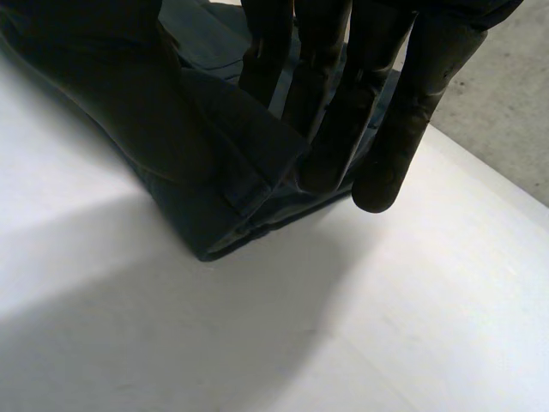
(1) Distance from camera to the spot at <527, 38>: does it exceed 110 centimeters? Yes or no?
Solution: No
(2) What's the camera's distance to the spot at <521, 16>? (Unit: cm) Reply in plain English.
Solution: Along the camera's viewing axis, the spot at <521, 16> is 48.4 centimeters out.
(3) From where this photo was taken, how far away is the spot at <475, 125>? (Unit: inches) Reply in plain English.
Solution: In camera coordinates, the spot at <475, 125> has a depth of 21.7 inches.
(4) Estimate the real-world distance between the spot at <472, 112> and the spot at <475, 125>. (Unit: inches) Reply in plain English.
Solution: The distance separating the spot at <472, 112> and the spot at <475, 125> is roughly 0.9 inches.
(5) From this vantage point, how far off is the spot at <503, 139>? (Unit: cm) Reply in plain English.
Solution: The spot at <503, 139> is at a depth of 53.4 centimeters.
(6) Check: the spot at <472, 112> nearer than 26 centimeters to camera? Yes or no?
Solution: No
